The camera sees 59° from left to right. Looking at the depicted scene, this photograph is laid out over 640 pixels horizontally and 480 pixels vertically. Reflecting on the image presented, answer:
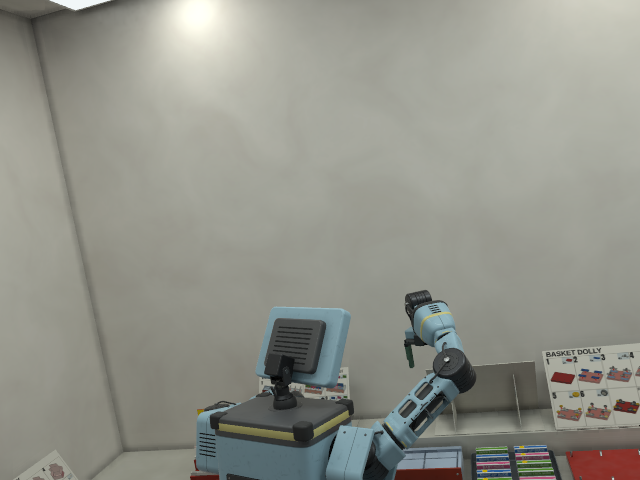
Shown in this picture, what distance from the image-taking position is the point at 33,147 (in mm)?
2623

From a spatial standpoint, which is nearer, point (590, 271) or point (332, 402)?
point (332, 402)

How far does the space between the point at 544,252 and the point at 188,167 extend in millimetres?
1594

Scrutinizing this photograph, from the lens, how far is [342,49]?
7.833 feet

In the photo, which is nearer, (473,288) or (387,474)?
(387,474)

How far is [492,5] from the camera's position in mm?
2225

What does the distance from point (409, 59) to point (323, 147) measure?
1.655ft

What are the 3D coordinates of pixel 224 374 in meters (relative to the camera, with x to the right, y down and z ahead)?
(-0.457, 0.644, 2.732)

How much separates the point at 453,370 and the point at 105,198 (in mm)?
1944

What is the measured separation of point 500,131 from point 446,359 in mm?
1128

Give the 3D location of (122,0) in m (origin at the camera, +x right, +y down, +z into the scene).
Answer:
(-0.898, -1.089, 2.595)

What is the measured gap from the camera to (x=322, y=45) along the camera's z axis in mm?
2405

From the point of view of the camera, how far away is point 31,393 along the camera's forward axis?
7.910 feet

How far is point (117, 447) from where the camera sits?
2.90 metres

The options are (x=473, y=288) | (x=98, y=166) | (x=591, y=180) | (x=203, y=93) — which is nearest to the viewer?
(x=591, y=180)

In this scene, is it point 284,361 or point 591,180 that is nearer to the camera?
point 284,361

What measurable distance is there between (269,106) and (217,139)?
0.29 m

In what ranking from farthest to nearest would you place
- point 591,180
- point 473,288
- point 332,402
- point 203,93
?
point 203,93 → point 473,288 → point 591,180 → point 332,402

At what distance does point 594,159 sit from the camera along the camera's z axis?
7.259 ft

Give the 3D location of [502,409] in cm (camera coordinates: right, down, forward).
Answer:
(76.9, 71.4, 240.6)

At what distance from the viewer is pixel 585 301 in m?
2.29

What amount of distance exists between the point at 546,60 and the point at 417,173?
65.1 centimetres

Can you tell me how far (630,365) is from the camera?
218.3cm
